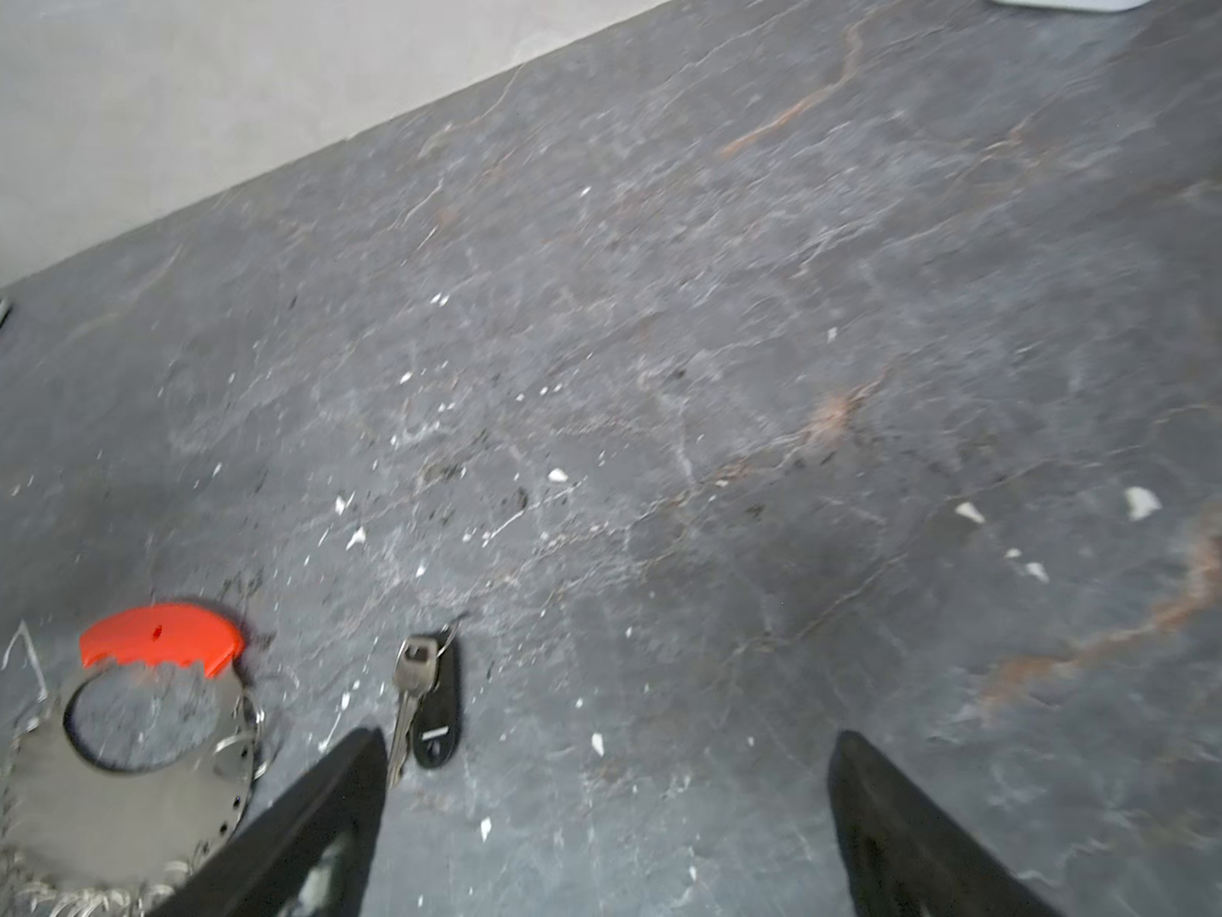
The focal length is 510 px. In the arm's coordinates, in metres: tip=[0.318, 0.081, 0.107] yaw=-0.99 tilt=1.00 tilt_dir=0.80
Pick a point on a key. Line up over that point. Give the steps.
Key: pixel (417, 663)
Where the gripper would land: (692, 753)
Error right in the picture ≈ -0.116 m
Error up in the picture ≈ 0.033 m
Picture right, in the arm's axes = (cos(yaw), sin(yaw)) = (cos(-0.99), sin(-0.99)) = (0.549, -0.836)
Picture up, in the arm's axes = (-sin(yaw), cos(yaw)) = (0.836, 0.549)
Move = error right × picture right + error up × picture up = -0.116 × (0.549, -0.836) + 0.033 × (0.836, 0.549) = (-0.036, 0.115) m
Goal = tip + move = (0.318, 0.081) + (-0.036, 0.115) = (0.282, 0.196) m
Distance to move = √((-0.036)² + 0.115²) = 0.121 m
Lined up to begin with (within 0.02 m)? 0.121 ≥ 0.02, so no
